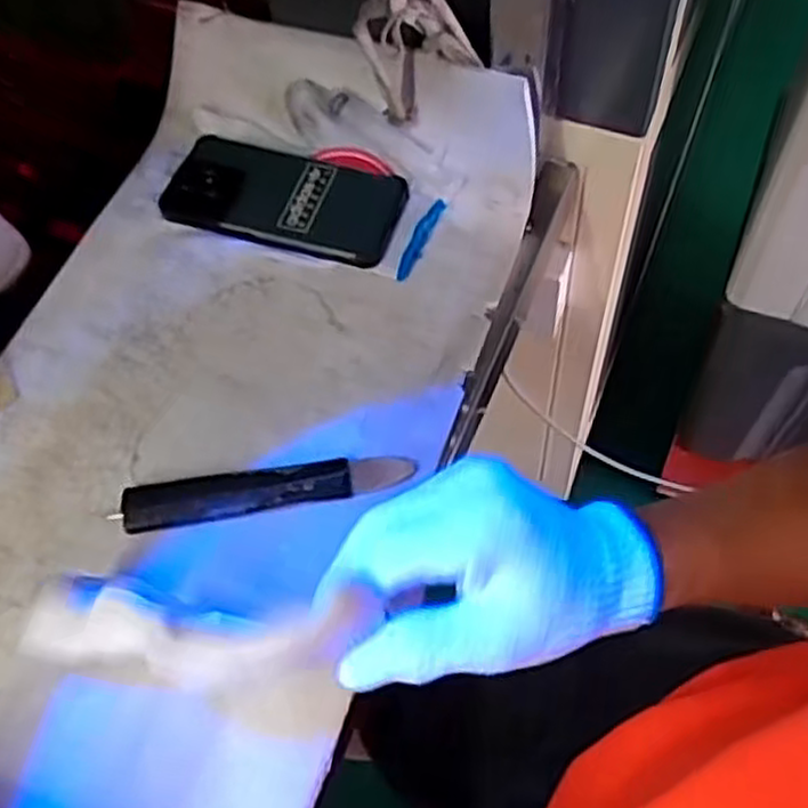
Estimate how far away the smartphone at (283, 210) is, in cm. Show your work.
Edge pixels: (173, 175), (397, 226)
Real span parallel to the image plane ≈ 16.5 cm
Span in the image = √((397 − 173)² + (226 − 175)²) = 230 px
Focal length ≈ 840 px
Distance from the camera = focal length × real span ÷ span in the image = 840 × 16.5 ÷ 230 = 60.3 cm
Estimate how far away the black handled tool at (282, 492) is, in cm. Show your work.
Edge pixels: (110, 516), (416, 466)
Real span parallel to the image plane ≈ 18.5 cm
Span in the image = √((416 − 110)² + (516 − 466)²) = 310 px
Distance from the camera = focal length × real span ÷ span in the image = 840 × 18.5 ÷ 310 = 50.1 cm
